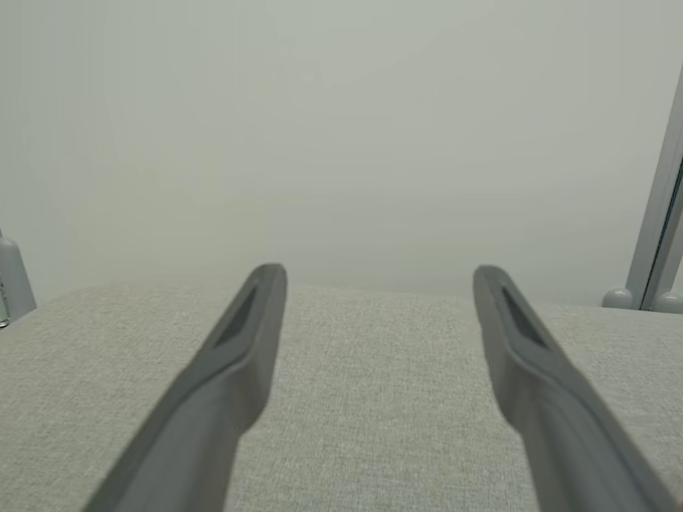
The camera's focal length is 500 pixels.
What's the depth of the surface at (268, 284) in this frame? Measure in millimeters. It's roughly 96 millimeters from the lens.
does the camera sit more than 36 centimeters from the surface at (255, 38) yes
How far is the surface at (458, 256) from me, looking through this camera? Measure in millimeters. Close to 708 millimeters.
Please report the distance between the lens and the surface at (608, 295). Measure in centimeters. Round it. Looks like 68 centimeters.
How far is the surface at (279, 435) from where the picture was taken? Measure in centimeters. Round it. The depth is 28 centimeters.
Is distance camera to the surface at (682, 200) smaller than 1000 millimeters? yes
